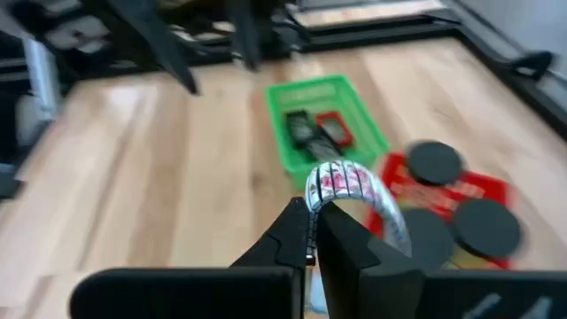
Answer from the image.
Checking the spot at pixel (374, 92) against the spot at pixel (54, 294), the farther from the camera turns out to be the spot at pixel (374, 92).
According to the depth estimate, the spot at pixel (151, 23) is 151 mm from the camera.
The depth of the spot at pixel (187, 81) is 143 mm.
